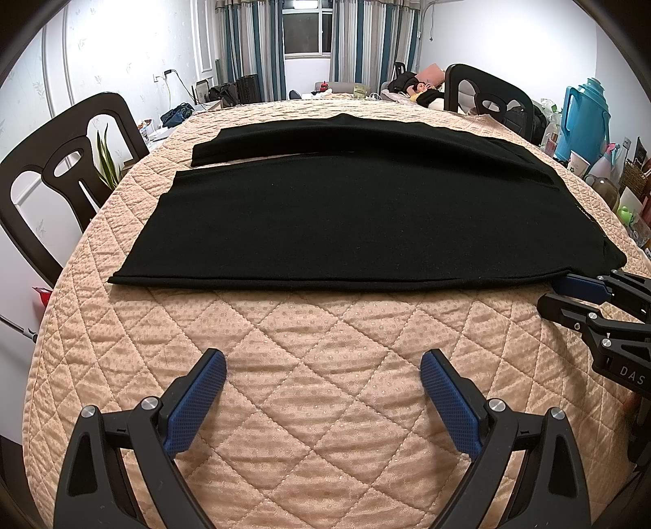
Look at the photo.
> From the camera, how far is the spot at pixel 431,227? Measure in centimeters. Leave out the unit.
17.0
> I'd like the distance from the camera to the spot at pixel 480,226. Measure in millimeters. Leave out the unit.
174
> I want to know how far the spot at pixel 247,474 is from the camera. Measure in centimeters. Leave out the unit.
7.8
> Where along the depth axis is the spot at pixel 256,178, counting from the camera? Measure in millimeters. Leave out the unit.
213
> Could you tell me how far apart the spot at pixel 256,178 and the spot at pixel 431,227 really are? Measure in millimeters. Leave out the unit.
158
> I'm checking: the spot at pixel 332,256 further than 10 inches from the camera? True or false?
False.
